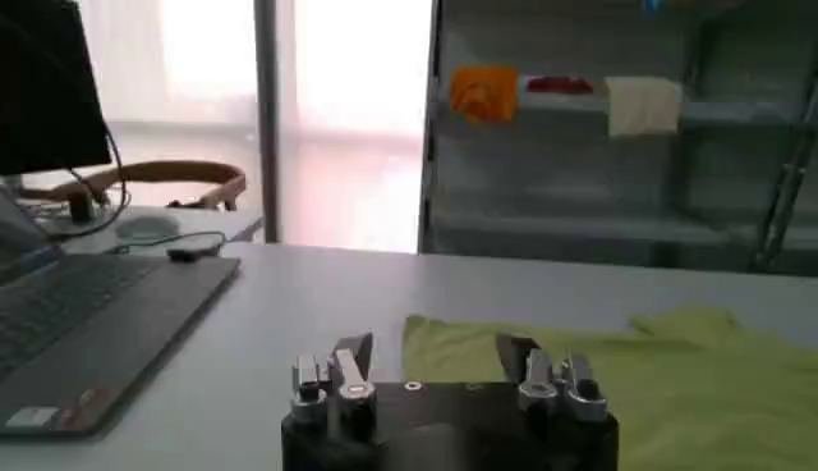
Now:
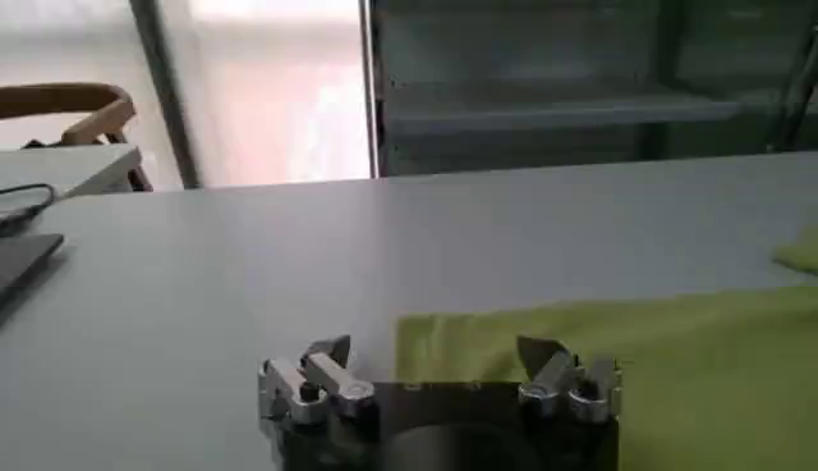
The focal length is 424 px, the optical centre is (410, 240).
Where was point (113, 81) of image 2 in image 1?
[233, 162]
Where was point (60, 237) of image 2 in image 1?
[238, 260]
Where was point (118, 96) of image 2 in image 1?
[237, 174]
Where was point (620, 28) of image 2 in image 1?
[635, 163]
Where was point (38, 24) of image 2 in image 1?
[194, 120]
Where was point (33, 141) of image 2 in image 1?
[175, 201]
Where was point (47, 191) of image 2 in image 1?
[220, 236]
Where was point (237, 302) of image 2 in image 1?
[330, 303]
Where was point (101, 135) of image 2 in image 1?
[221, 201]
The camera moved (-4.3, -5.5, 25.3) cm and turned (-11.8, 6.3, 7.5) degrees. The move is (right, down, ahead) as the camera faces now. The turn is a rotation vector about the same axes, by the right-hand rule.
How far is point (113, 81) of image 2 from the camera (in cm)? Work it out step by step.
In image 1: (233, 162)
Lens distortion: small
Corrected for the turn = (233, 162) rotated by (11.8, -6.3, -7.5) degrees = (147, 90)
Shift in x = 147 - 113 = 34 px
Pixels from centre = 147 - 410 = -263 px
Depth = (focal length · move right - pixels from centre · move ahead) / shift = (424 · (-4.3) - (-263) · 25.3) / 34 = (-1823.2 - (-6653.9)) / 34 = 4830.7 / 34 = 142.1 cm
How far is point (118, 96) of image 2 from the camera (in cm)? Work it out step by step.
In image 1: (237, 174)
Lens distortion: small
Corrected for the turn = (237, 174) rotated by (11.8, -6.3, -7.5) degrees = (155, 104)
Shift in x = 155 - 118 = 37 px
Pixels from centre = 155 - 410 = -255 px
Depth = (focal length · move right - pixels from centre · move ahead) / shift = (424 · (-4.3) - (-255) · 25.3) / 37 = (-1823.2 - (-6451.5)) / 37 = 4628.3 / 37 = 125.1 cm
